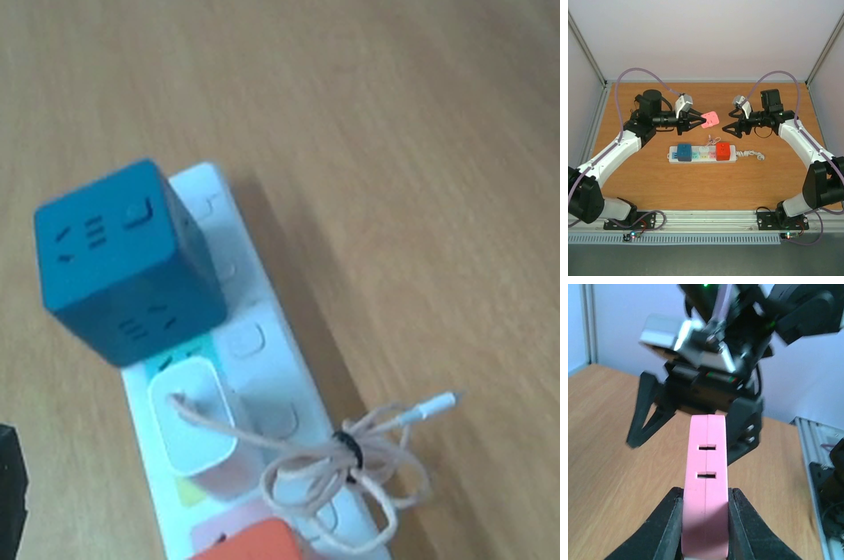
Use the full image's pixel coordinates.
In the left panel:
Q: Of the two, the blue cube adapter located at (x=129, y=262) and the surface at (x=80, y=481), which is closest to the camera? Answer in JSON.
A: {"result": "blue cube adapter located at (x=129, y=262)"}
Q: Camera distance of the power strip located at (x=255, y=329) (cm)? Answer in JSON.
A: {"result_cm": 32.1}
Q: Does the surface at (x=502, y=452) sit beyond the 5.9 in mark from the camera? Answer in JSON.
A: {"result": true}
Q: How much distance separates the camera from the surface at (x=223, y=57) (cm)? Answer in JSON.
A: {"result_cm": 47.0}
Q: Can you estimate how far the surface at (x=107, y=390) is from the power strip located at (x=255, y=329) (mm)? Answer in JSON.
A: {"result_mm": 91}
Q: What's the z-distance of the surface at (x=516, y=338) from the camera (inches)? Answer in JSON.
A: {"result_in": 12.6}
